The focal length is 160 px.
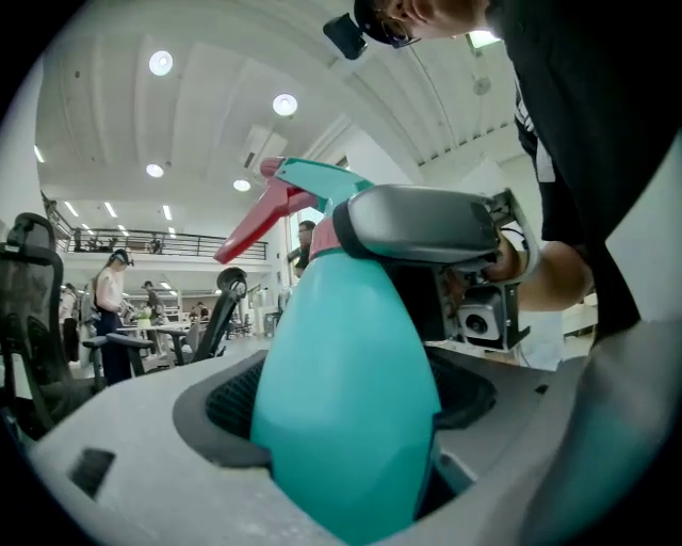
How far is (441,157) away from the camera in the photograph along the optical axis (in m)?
1.821

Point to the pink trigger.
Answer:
(250,229)

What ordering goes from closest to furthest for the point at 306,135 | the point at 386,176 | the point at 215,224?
the point at 386,176, the point at 306,135, the point at 215,224

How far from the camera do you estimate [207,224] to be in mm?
4368

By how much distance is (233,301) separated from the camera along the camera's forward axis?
791 millimetres

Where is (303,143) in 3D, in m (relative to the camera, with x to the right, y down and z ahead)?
(-1.043, -3.476, 3.641)

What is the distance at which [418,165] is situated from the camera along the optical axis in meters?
2.018

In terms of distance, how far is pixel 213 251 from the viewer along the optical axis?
4.478 metres

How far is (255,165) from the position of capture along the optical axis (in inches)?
148.32

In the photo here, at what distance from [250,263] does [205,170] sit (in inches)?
138.26

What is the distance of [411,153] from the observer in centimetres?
179.1

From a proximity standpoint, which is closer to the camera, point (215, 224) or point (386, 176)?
point (386, 176)

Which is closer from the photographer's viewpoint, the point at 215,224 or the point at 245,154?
the point at 245,154

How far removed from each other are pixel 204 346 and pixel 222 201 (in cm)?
610.8

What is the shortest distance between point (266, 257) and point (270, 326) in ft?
8.771

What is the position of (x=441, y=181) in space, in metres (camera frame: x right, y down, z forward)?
(1.499, -1.350, 2.016)

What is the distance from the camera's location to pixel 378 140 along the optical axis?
4.418ft

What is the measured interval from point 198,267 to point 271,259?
248.6 cm
